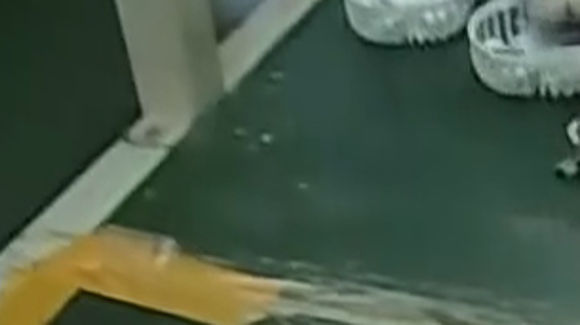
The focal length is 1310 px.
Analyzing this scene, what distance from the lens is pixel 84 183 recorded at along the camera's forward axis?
32.73 inches

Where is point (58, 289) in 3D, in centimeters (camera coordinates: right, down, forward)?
(-12.0, 6.6, 68.6)

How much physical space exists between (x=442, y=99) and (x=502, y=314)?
0.763 ft

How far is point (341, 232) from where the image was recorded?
72.3 centimetres

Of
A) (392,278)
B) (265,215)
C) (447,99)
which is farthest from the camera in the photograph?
(447,99)

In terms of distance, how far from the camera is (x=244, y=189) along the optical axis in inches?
29.45

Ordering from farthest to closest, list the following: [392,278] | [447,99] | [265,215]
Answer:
[447,99]
[265,215]
[392,278]

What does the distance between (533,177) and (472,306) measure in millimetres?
123

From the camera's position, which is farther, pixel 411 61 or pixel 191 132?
pixel 411 61

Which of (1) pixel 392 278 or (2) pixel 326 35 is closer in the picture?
(1) pixel 392 278

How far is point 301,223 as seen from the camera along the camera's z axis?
2.400 ft

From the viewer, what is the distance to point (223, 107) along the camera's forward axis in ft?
2.627

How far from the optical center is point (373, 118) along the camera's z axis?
835 millimetres

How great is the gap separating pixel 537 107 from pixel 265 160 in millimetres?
169

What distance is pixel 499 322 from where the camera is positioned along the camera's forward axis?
61.8 centimetres

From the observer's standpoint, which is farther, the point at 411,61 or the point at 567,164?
the point at 411,61

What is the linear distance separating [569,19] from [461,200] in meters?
0.146

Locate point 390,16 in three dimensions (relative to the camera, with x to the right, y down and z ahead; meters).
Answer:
(0.069, -0.099, 0.894)

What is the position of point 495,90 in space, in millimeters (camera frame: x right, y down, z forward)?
(127, -45, 812)

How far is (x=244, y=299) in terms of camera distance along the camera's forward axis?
65.9cm

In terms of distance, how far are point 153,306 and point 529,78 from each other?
278 millimetres

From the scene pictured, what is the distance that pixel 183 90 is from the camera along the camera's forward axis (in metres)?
0.798

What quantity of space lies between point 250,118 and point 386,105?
90 millimetres
